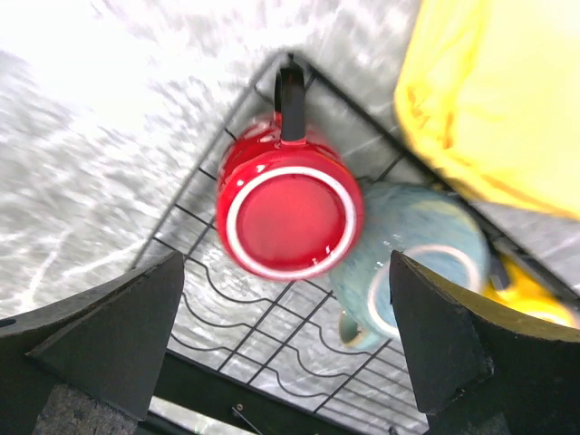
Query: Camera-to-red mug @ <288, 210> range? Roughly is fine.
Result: 190 mm
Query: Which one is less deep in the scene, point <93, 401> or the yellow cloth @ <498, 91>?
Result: point <93, 401>
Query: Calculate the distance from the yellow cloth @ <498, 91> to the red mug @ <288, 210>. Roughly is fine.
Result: 180 mm
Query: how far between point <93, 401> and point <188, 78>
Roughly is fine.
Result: 229 mm
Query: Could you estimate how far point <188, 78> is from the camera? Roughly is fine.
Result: 259 mm
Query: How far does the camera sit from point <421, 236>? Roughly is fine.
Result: 208 mm
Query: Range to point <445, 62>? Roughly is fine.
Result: 241 mm
